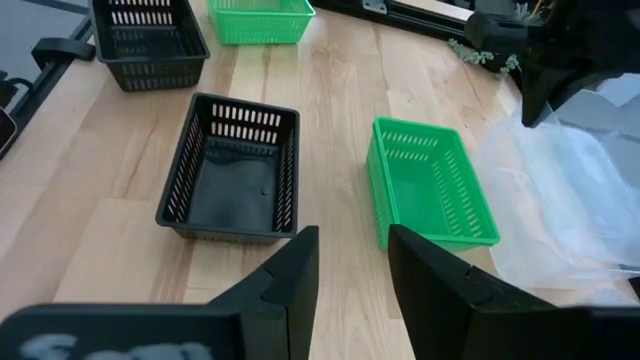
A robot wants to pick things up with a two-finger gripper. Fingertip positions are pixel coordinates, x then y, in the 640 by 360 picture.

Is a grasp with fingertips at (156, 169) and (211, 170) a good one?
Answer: Yes

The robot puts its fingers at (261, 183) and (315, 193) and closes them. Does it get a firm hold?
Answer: Yes

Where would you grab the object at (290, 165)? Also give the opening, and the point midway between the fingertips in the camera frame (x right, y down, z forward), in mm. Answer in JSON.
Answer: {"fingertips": [[273, 178], [303, 182]], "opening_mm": 30, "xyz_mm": [-35, -1, 331]}

